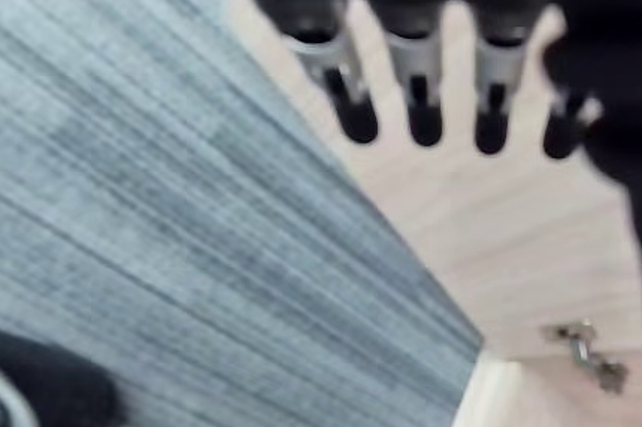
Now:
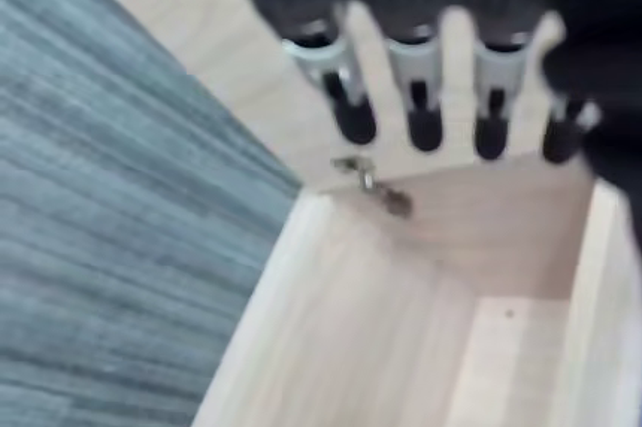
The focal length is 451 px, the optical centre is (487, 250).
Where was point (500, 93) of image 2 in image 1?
on the gripper
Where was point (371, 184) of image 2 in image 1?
[586, 355]
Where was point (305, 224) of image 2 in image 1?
[490, 396]
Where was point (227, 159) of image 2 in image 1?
[417, 323]
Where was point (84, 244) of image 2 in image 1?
[280, 426]
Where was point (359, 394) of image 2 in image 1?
out of view
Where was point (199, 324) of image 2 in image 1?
out of view
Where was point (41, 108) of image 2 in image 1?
[265, 279]
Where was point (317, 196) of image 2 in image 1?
[503, 362]
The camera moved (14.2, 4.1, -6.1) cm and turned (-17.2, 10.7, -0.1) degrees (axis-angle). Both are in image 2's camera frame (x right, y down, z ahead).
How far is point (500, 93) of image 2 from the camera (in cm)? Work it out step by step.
In image 1: it moves with the camera, so can't triangulate
Depth by eye ~ 12.8 cm
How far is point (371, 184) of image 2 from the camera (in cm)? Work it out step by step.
In image 1: (586, 355)
Lens distortion: small
With the camera's turn undone = (586, 355) rotated by (17.2, -10.7, 0.1) degrees = (498, 217)
Parallax in x = 498 - 371 = 127 px
Pixels from centre = 498 - 487 = 11 px
Depth = (focal length * move right - pixels from centre * move ahead) / parallax = (451 * 14.2 - 11 * (-6.1)) / 127 = (6404.2 - (-67.1)) / 127 = 6471.3 / 127 = 51.0 cm
